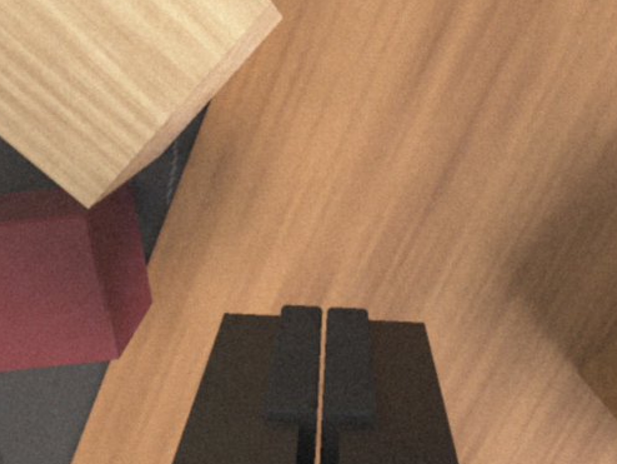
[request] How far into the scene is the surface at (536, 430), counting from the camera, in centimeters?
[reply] 15.2cm, roughly.
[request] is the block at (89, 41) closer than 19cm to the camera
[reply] yes
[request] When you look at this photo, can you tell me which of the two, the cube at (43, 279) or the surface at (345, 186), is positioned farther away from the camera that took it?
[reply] The surface at (345, 186).
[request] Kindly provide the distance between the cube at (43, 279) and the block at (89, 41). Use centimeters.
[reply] Around 4.7cm, point to point.
